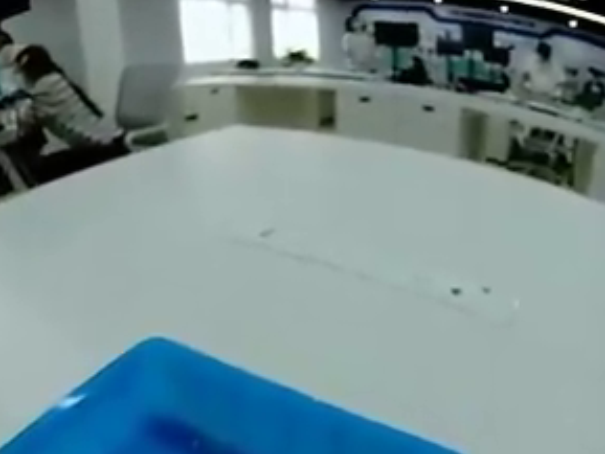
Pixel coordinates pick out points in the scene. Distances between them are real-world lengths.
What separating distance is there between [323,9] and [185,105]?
3.767 meters

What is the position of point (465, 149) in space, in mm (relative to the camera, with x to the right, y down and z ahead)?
(1008, -505, 2586)

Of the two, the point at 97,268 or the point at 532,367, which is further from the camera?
the point at 97,268

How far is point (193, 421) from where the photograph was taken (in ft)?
0.667

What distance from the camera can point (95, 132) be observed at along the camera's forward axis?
2.031m

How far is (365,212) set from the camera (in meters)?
0.533

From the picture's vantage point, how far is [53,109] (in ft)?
6.248

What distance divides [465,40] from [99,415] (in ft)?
18.835

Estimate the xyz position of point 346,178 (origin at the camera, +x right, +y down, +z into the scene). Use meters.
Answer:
(0.067, -0.074, 0.669)

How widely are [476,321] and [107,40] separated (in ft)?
13.839

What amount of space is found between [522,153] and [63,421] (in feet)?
14.551

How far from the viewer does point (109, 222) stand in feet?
1.627

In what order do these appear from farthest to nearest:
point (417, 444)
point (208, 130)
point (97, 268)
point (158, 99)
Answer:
point (208, 130) → point (158, 99) → point (97, 268) → point (417, 444)

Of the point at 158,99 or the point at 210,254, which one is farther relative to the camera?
the point at 158,99

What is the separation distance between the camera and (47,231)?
1.572 feet

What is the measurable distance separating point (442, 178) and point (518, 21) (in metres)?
5.540

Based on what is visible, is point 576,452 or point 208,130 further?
point 208,130

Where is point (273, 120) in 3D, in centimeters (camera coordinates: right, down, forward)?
(-20.7, -85.9, 349.1)

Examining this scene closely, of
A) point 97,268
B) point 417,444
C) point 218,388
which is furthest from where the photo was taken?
point 97,268

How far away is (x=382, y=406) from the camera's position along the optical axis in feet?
0.785

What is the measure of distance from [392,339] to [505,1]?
20.775 ft

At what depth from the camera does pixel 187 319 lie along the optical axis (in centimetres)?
31.4

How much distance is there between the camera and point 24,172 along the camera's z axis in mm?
1916
